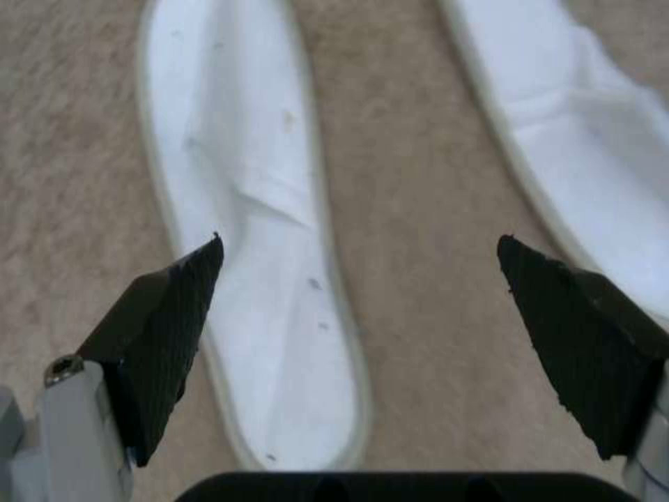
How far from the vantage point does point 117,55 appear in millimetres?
229

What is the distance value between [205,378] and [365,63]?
190 millimetres

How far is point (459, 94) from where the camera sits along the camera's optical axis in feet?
0.77

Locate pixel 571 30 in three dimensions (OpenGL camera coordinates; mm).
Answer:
(157, 110, -221)

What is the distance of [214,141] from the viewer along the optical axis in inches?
8.29

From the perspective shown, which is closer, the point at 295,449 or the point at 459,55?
the point at 295,449

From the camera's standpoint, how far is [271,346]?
7.95 inches

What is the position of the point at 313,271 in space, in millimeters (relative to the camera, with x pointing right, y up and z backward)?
(-15, -10, -210)

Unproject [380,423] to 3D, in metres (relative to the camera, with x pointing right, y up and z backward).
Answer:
(0.027, -0.080, -0.205)

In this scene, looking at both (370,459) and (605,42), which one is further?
(605,42)

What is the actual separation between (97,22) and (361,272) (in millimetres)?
225

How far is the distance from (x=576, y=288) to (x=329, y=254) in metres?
0.14

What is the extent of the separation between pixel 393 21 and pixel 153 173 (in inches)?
7.27

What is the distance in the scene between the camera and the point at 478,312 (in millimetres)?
217

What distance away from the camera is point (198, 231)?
21.3cm

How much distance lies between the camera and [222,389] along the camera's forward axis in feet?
0.67

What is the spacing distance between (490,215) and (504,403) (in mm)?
92

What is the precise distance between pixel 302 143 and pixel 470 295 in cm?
13.3

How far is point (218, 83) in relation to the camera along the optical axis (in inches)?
8.56

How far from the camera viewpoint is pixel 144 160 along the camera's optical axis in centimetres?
22.1
